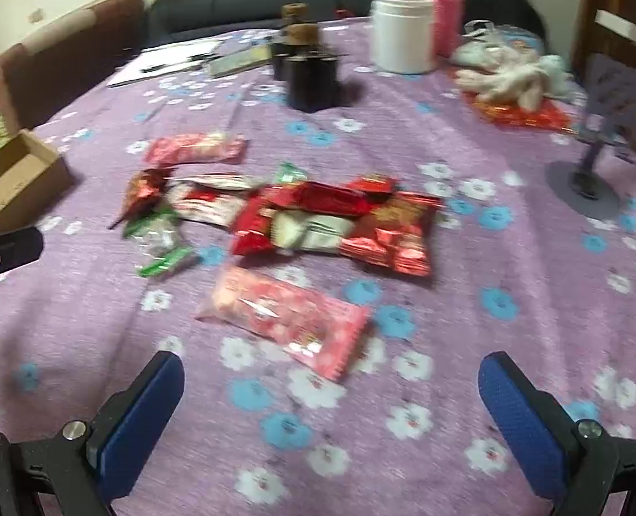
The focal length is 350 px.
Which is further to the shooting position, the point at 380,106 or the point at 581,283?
the point at 380,106

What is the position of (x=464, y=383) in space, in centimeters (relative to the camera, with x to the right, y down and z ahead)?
(7.3, 6.4, 15.8)

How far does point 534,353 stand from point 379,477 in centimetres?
10.7

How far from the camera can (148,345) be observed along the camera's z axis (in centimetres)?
18.5

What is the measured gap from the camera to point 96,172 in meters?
0.32

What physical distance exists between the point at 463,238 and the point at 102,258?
0.869ft

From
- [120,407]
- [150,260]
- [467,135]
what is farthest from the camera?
[467,135]

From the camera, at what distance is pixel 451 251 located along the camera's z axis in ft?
0.70

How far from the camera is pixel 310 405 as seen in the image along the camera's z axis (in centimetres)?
15.9

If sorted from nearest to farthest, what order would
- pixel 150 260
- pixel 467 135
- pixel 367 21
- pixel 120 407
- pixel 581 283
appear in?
pixel 120 407 → pixel 581 283 → pixel 150 260 → pixel 467 135 → pixel 367 21

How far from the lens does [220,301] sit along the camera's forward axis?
18.6cm

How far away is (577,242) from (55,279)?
406mm

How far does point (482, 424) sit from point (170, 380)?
0.458ft

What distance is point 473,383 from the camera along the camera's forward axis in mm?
157

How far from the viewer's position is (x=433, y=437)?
0.14 m

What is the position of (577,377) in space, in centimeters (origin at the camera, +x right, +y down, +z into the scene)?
(14.1, 6.7, 14.5)

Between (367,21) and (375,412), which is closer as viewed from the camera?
(375,412)

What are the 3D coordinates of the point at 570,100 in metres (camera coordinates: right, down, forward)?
(0.336, -0.209, 0.342)

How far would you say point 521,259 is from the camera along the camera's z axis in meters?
0.20

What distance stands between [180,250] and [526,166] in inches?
11.57

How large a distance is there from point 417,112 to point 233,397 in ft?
0.95

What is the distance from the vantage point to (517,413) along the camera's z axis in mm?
77

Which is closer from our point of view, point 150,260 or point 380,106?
point 150,260
